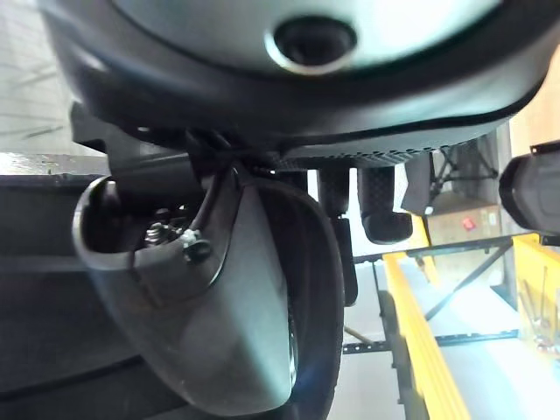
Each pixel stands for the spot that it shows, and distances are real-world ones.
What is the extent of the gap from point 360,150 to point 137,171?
0.190ft

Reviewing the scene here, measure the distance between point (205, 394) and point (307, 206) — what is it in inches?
2.36

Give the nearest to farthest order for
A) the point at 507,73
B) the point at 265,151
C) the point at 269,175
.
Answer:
the point at 507,73, the point at 265,151, the point at 269,175

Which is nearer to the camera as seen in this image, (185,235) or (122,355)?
(185,235)

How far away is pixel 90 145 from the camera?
7.0 centimetres

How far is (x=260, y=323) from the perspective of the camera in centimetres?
6.9

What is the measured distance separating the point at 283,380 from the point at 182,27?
0.294 ft

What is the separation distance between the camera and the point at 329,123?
5.5 cm

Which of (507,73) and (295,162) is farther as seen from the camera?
(295,162)

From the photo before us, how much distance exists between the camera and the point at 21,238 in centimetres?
7.5

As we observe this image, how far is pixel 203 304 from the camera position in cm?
5.6

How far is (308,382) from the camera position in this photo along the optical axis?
100 millimetres

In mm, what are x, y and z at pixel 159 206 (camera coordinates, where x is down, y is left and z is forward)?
(-3, 33, 69)

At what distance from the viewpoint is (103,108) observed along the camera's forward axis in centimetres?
5.4

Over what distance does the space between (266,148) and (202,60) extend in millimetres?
25

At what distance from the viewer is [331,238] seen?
90 mm

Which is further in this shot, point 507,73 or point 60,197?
point 60,197

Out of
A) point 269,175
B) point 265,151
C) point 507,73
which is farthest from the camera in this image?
point 269,175

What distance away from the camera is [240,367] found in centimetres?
6.9

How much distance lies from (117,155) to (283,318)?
63mm

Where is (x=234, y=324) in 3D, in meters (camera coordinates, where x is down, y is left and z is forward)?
(0.025, 0.012, 0.062)

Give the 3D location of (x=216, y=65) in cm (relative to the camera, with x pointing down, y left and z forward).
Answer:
(-2.7, 1.2, 4.7)

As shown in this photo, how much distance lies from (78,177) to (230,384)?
80mm
